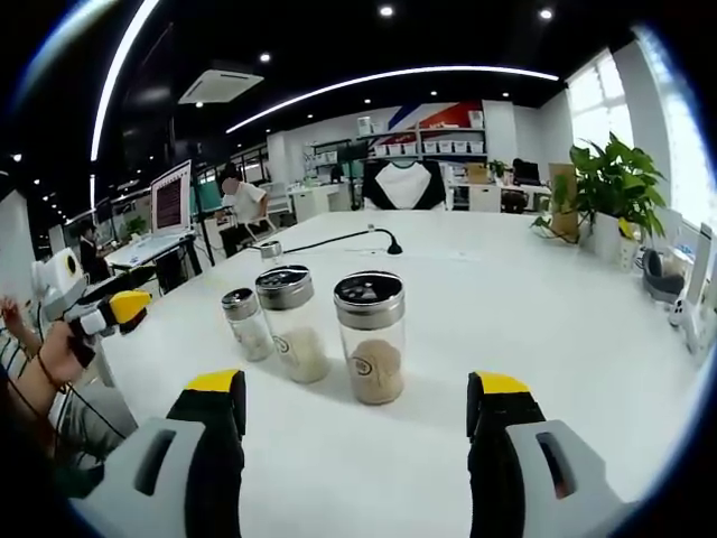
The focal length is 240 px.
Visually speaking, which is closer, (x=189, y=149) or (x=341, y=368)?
(x=341, y=368)

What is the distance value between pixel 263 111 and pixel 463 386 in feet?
16.61

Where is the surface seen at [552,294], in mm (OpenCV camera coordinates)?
(347, 45, 309)

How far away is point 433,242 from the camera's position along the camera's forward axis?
2.031 ft

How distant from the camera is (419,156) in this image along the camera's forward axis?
14.338 ft

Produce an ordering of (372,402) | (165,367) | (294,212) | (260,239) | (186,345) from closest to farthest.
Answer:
(372,402) → (165,367) → (186,345) → (260,239) → (294,212)

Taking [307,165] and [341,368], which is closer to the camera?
[341,368]

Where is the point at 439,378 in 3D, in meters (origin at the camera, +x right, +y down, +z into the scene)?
(0.088, 0.116, 0.220)

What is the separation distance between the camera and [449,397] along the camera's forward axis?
19.5 centimetres

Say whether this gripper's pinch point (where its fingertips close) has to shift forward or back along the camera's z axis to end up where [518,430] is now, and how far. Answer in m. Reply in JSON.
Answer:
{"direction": "back", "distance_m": 0.075}

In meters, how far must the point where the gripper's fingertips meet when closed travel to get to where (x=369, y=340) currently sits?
0.04

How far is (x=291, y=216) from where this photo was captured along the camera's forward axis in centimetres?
367.0

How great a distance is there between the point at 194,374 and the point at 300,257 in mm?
426

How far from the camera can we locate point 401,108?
4.36 metres

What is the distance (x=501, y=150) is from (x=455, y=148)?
97.6 centimetres

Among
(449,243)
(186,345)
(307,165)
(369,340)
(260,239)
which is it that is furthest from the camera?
(307,165)

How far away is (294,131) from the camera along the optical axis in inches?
210.68

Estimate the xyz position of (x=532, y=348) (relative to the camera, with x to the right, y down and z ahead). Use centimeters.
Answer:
(22.0, 9.9, 22.2)

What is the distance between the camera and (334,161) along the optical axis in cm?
523.1

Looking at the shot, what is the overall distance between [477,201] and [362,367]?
8.891ft

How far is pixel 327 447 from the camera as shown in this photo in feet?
0.53

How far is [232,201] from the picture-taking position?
2.15 meters

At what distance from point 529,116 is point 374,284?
567.2cm

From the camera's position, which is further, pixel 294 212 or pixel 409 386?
pixel 294 212

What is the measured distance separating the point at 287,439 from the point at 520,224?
927mm

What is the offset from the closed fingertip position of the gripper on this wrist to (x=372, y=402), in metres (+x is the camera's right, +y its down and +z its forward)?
(0.004, 0.073, 0.073)

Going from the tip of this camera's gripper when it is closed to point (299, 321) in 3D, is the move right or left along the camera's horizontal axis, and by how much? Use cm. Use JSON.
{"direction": "left", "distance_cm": 6.3}
